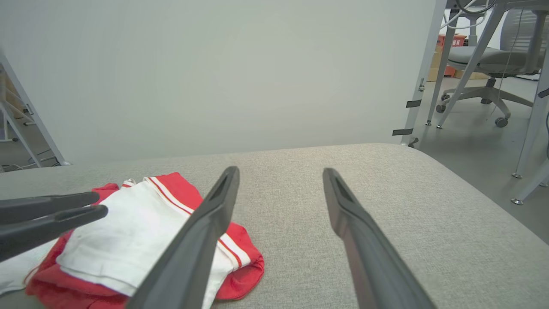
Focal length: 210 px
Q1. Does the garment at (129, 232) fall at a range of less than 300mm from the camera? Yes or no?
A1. yes

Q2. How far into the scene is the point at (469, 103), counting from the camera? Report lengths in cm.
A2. 179.4cm

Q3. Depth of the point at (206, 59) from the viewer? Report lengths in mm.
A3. 571mm

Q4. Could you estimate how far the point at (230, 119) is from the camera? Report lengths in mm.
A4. 656mm

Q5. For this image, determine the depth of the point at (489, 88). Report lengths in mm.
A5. 1479mm

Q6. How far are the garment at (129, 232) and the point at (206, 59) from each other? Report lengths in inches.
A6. 20.2in

